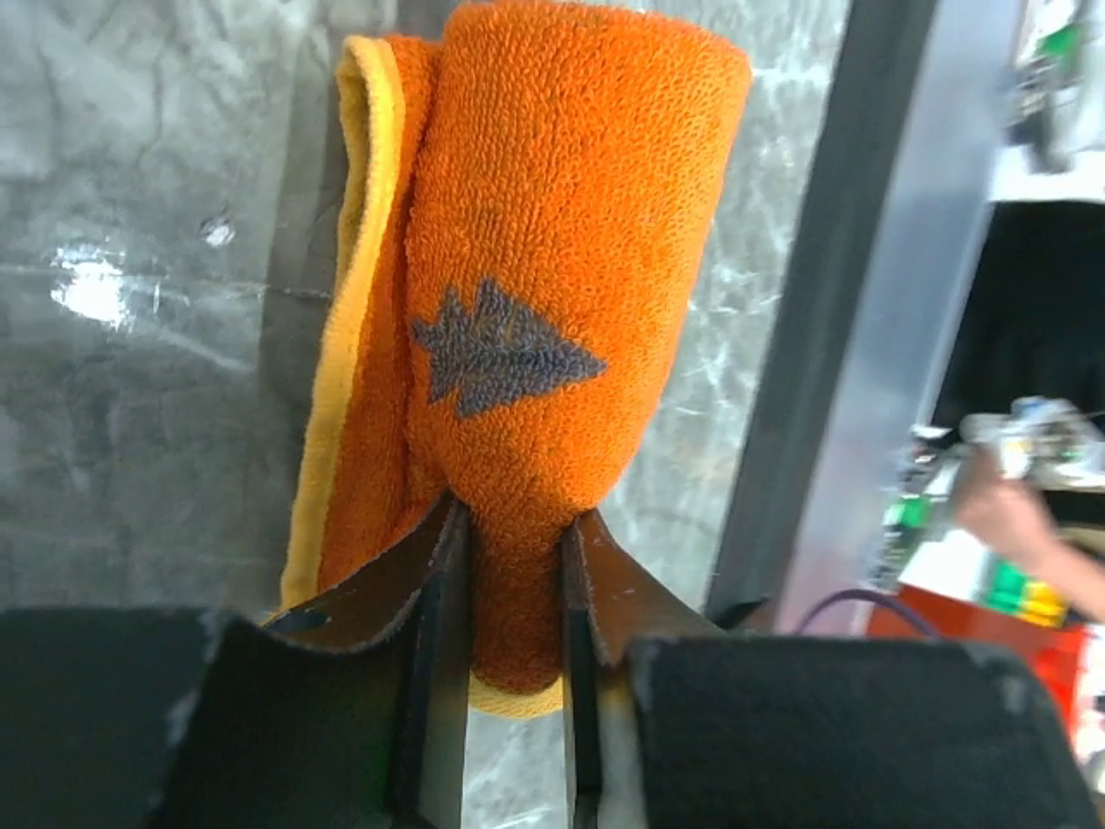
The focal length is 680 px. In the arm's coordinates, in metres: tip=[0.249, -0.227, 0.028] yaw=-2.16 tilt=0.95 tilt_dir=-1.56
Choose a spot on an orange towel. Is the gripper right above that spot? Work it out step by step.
Orange towel: pixel (539, 154)
Going straight down, the gripper lands at: (451, 465)
Gap right in the image ≈ -0.011 m (measured in the arm's xy plane; from this camera angle, the point appears right of the landing spot)
Gap up in the image ≈ 0.072 m
Image right, in the arm's axes = (cos(yaw), sin(yaw)) = (cos(-2.16), sin(-2.16)) = (-0.556, -0.831)
Image up, in the arm's axes = (-sin(yaw), cos(yaw)) = (0.831, -0.556)
Move = gap right × image right + gap up × image up = -0.011 × (-0.556, -0.831) + 0.072 × (0.831, -0.556) = (0.066, -0.031) m
New position = tip + move = (0.249, -0.227) + (0.066, -0.031) = (0.315, -0.258) m
Distance to move = √(0.066² + (-0.031)²) = 0.073 m
Lined up (within 0.02 m)? 0.073 ≥ 0.02, so no
